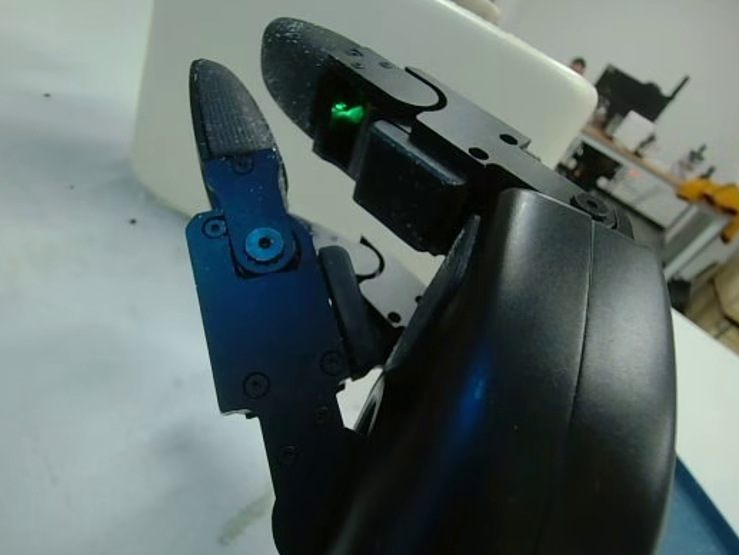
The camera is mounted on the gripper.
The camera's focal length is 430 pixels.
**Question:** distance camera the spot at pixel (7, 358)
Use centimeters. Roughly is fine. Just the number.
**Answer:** 17

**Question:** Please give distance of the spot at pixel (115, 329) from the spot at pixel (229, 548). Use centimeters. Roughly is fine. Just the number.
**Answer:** 11

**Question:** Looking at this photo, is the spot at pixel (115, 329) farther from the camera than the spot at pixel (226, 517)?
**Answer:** Yes.

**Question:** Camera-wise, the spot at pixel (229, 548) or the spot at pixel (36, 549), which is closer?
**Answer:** spot at pixel (36, 549)

